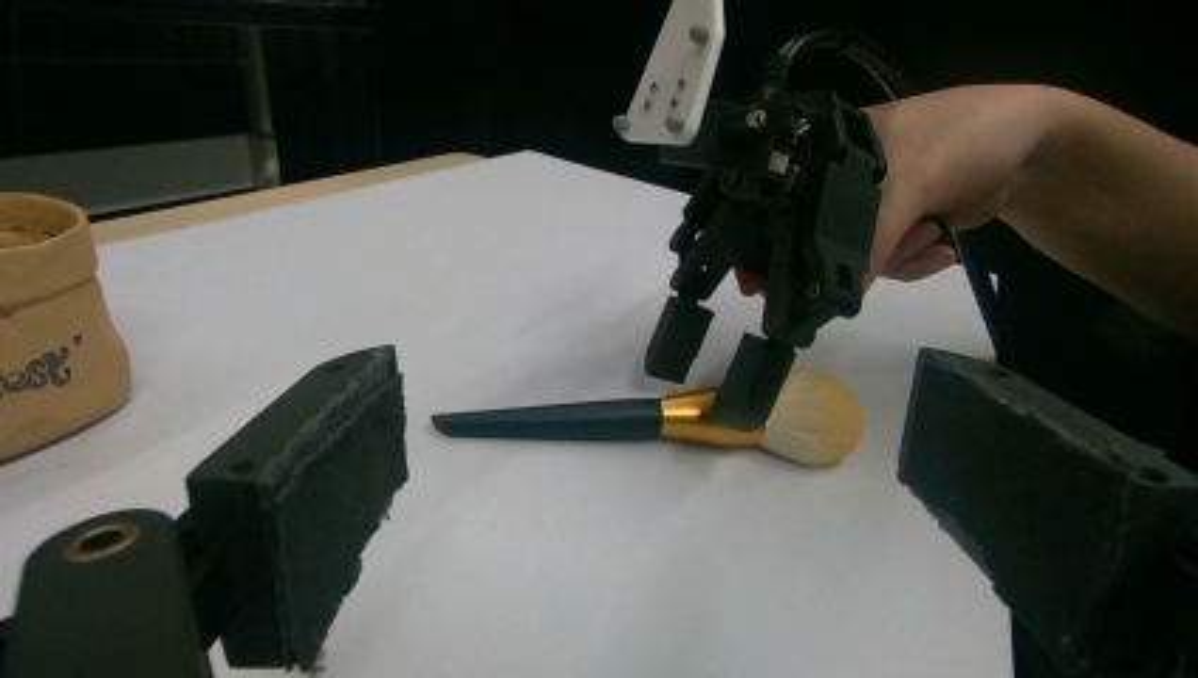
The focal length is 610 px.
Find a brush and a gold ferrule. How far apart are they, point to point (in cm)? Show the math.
Brush: at (812, 430), depth: about 26.3 cm
Gold ferrule: at (688, 427), depth: about 26.6 cm
Gap across the image: about 5.3 cm
Depth gap = 26.6 - 26.3 = 0.3 cm
Total distance = sqrt(gap across the image^2 + depth gap^2) = sqrt(5.3^2 + 0.3^2) = 5.3 cm
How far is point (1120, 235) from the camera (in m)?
0.269
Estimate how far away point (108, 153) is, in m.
1.543
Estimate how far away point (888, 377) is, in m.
0.356
